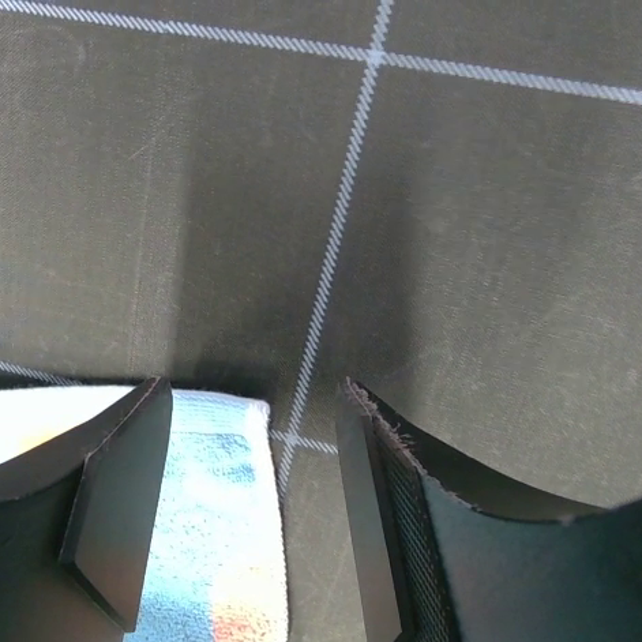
How far is the towel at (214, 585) from where the fingertips are? In mm, please. A rough figure will do.
=> 74
